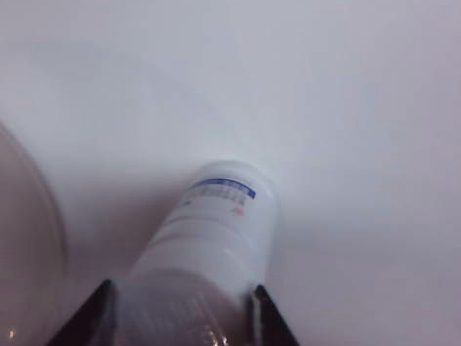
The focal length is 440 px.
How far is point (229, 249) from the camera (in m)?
0.110
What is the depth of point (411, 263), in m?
0.171
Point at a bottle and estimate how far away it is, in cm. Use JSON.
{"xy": [193, 278], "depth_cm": 9.8}
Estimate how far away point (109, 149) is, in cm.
17.3
